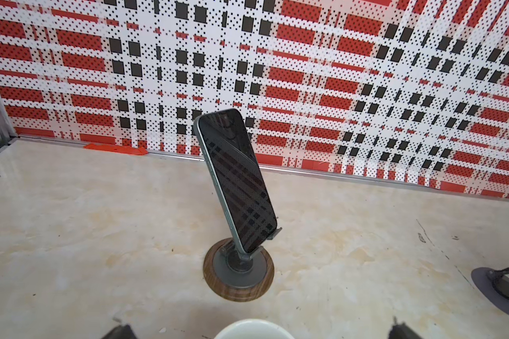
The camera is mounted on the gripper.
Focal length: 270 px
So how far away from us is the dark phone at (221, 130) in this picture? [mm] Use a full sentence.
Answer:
Relative to the camera, the dark phone at (221, 130) sits at a depth of 285 millimeters.
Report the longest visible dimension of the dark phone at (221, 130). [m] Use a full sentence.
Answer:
The longest side of the dark phone at (221, 130) is approximately 0.145 meters.
